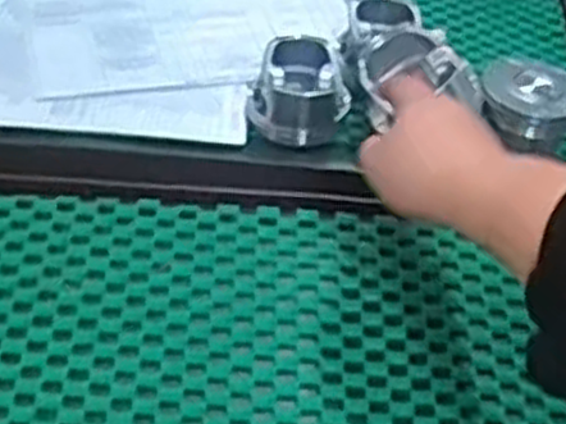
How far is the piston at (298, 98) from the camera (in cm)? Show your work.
Opposite edges: (298, 35), (298, 148)
Physical size ≈ 8.5 cm
Size in the image = 148 − 35 = 113 px
Focal length ≈ 990 px
Depth = focal length × physical size / size in the image = 990 × 8.5 / 113 = 74.5 cm
